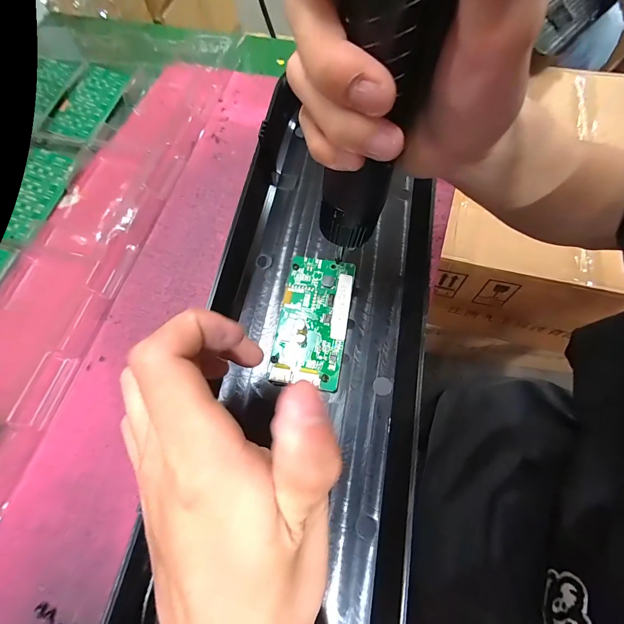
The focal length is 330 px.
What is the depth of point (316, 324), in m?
0.231
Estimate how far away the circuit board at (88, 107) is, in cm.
34.5
